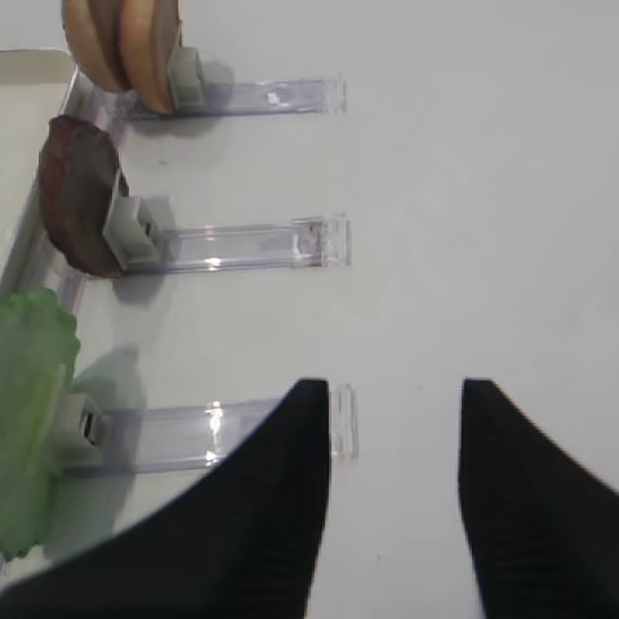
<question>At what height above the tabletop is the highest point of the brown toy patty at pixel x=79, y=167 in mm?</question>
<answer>95 millimetres</answer>
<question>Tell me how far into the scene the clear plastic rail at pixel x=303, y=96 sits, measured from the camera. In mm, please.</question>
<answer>493 millimetres</answer>
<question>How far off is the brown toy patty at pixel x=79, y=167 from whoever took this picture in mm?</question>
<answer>337 millimetres</answer>
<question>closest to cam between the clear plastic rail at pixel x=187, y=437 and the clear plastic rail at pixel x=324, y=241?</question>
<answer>the clear plastic rail at pixel x=187, y=437</answer>
